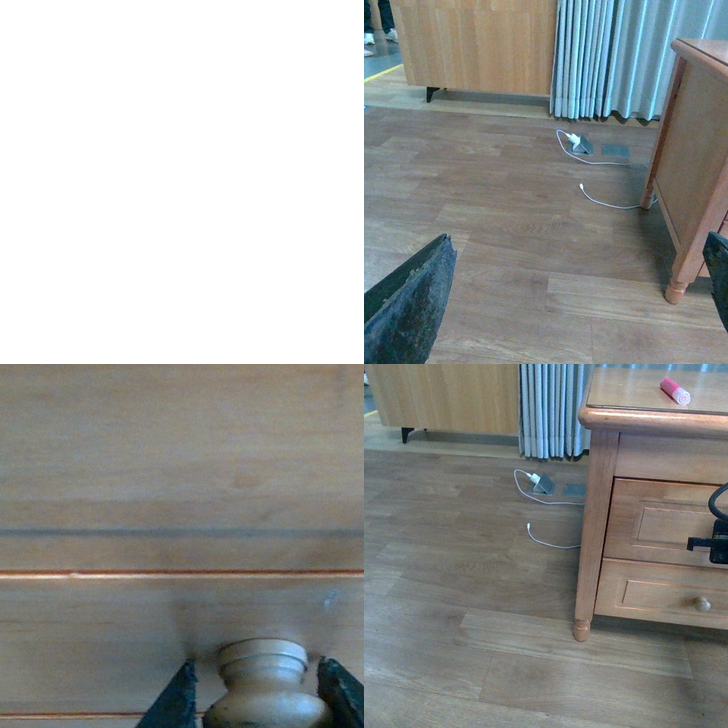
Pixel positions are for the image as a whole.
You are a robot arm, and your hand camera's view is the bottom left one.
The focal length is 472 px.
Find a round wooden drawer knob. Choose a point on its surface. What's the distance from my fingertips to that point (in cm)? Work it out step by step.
Where the fingertips would meet: at (249, 667), depth ≈ 10.0 cm
Round wooden drawer knob: at (267, 712), depth ≈ 8.1 cm
Ahead = object depth − fingertip depth = 8.1 − 10.0 = -1.9 cm
Right of the fingertips ≈ 0.2 cm
Down from the fingertips ≈ 0.3 cm
Total distance = √(ahead² + right² + down²) = √((-1.9)² + 0.2² + 0.3²) = 1.9 cm
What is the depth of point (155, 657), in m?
0.094
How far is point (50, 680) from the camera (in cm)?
10.1
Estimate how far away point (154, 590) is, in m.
0.074
